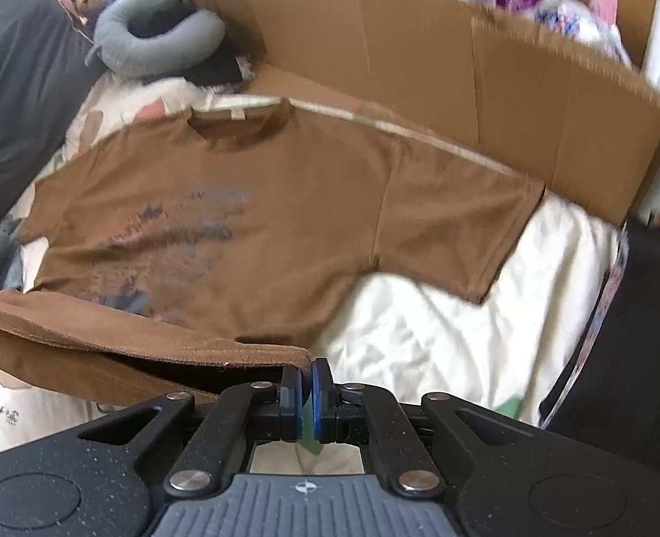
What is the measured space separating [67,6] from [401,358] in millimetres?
1043

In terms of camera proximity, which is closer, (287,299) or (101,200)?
(287,299)

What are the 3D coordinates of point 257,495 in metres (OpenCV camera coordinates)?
(-0.011, 0.034, 0.051)

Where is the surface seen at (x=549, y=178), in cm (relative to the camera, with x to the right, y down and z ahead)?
(29.8, -12.1, 46.0)

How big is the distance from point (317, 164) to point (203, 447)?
1.695 feet

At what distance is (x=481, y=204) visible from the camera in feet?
1.493

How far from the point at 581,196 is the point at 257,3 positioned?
696 mm

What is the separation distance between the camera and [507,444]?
0.205 feet

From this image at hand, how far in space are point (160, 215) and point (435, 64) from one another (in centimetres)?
45.8

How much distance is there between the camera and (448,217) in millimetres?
455

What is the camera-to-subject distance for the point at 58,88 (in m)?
0.654

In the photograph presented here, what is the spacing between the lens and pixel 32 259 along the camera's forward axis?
56.9 cm

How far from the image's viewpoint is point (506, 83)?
0.394 meters

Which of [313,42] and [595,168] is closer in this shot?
[595,168]

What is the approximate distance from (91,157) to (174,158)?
0.218 metres

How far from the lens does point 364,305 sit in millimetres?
427

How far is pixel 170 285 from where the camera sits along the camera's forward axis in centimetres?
47.7

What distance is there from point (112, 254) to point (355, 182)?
36.9 cm

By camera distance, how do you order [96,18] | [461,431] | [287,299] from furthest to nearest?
[96,18]
[287,299]
[461,431]

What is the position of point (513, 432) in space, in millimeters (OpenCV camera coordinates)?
(38, 33, 68)

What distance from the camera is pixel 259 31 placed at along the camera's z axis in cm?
74.1

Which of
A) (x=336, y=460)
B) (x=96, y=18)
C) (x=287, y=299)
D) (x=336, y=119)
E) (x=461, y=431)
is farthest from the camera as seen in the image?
(x=96, y=18)

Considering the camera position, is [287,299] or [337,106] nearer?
[287,299]
